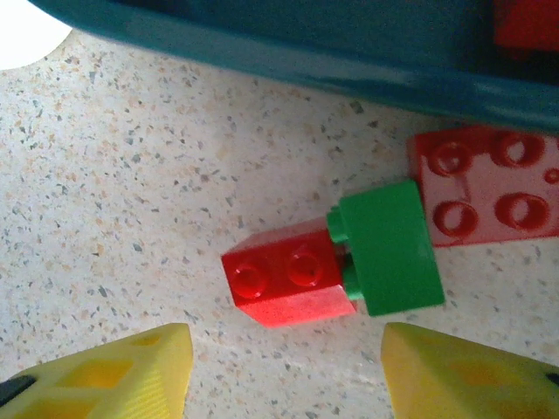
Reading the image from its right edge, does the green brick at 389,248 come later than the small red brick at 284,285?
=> no
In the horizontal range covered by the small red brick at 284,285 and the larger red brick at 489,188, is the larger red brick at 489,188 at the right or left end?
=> right
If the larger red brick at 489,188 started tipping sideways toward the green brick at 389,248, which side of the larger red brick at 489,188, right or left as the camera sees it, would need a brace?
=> left
